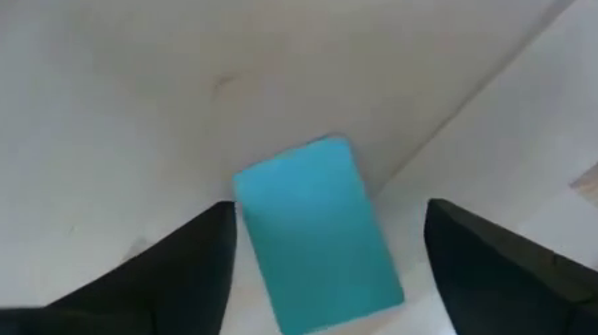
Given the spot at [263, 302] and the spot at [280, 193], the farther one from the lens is the spot at [263, 302].
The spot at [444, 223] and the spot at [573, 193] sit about 4.4 centimetres from each other.
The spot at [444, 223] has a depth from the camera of 9.4 centimetres.
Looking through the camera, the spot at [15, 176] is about 9.3 centimetres away.
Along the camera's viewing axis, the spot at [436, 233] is 9.9 centimetres out.
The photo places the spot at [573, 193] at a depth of 11.2 centimetres.
